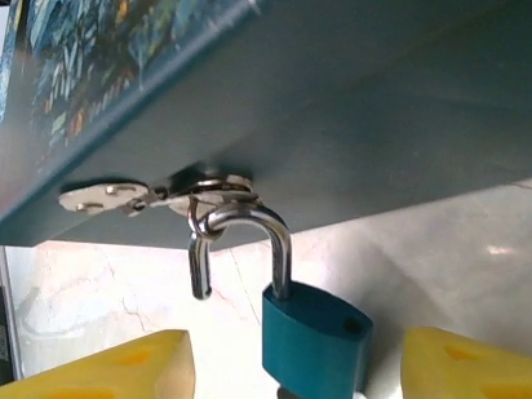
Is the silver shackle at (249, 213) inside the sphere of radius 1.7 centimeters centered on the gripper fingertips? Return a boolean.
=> false
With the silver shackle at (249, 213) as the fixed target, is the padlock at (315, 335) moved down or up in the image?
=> up
